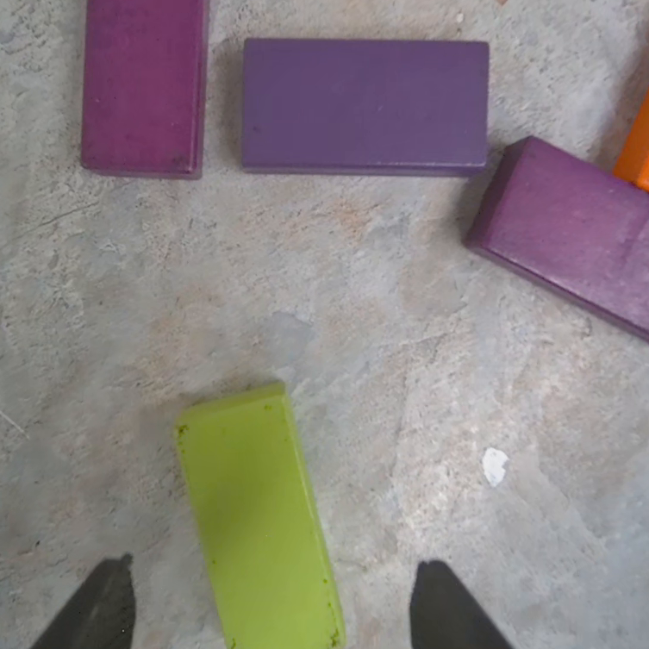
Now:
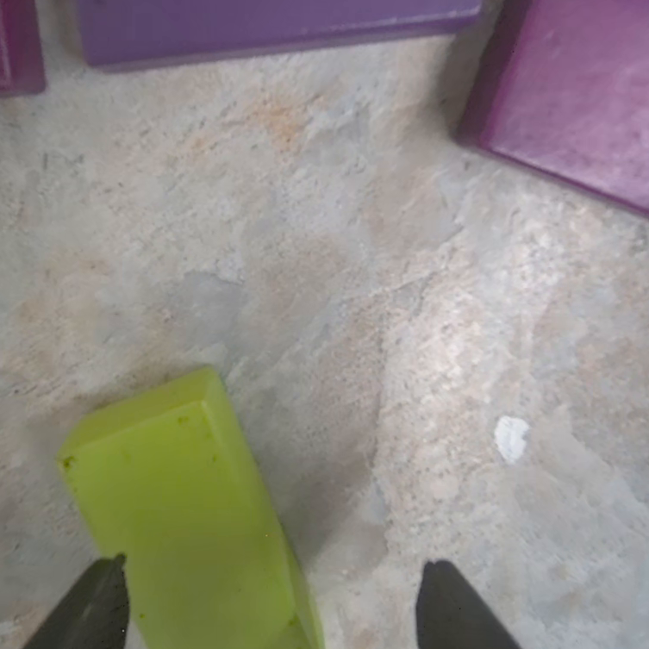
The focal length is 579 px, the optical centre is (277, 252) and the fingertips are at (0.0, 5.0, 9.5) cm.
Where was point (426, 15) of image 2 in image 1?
[452, 163]
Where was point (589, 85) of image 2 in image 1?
[551, 218]
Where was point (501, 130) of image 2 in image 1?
[495, 238]
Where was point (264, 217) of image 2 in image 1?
[332, 280]
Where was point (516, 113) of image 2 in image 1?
[505, 228]
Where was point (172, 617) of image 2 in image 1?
[234, 575]
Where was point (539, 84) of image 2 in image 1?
[520, 213]
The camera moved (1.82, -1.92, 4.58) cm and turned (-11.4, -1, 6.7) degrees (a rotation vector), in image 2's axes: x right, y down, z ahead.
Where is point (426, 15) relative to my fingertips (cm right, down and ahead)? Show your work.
In image 1: (452, 163)
Lens distortion: small
Without the rotation = (452, 163) rotated by (11.4, 1, -6.7) degrees = (454, 17)
Disparity in x = 454 - 426 = 28 px
Pixels from centre = 454 - 277 = 177 px
Depth = (focal length * move right - pixels from centre * move ahead) / disparity = (579 * 1.82 - 177 * 4.58) / 28 = (1053.78 - 810.66) / 28 = 243.12 / 28 = 8.7 cm
Right of the camera ~ 2.2 cm
Down from the camera ~ -3.4 cm
Offset = (right, down, depth) - fingertips = (2.2, -3.4, 8.7) - (0.0, 5.0, 9.5) = (2.2, -8.4, -0.8) cm
Is that point where the fingertips would close? no
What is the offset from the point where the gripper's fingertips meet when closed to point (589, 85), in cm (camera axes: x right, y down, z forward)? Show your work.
In image 1: (551, 218)
Lens distortion: small
Without the rotation = (551, 218) rotated by (11.4, 1, -6.7) degrees = (561, 64)
Disparity in x = 561 - 589 = -28 px
Pixels from centre = 561 - 277 = 284 px
Depth = (focal length * move right - pixels from centre * move ahead) / disparity = (579 * 1.82 - 284 * 4.58) / (-28) = (1053.78 - 1300.72) / (-28) = -246.94 / (-28) = 8.8 cm
Right of the camera ~ 4.7 cm
Down from the camera ~ -2.4 cm
Offset = (right, down, depth) - fingertips = (4.7, -2.4, 8.8) - (0.0, 5.0, 9.5) = (4.7, -7.4, -0.7) cm
Is that point where the fingertips would close? no
